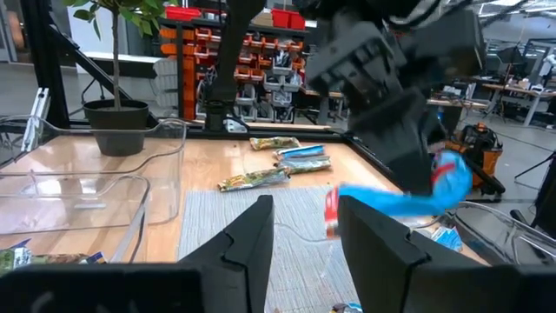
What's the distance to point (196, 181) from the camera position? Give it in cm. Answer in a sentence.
Seen from the camera, point (196, 181) lies at a depth of 50.4 cm.

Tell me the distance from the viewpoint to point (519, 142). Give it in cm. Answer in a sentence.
The camera is separated from point (519, 142) by 428.8 cm.

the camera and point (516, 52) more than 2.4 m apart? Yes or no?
Yes.

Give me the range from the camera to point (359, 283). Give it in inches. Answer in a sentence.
Relative to the camera, point (359, 283) sits at a depth of 3.4 in.

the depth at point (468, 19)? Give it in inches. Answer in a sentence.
The depth of point (468, 19) is 8.5 in.

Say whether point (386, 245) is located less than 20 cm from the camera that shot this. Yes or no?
Yes.

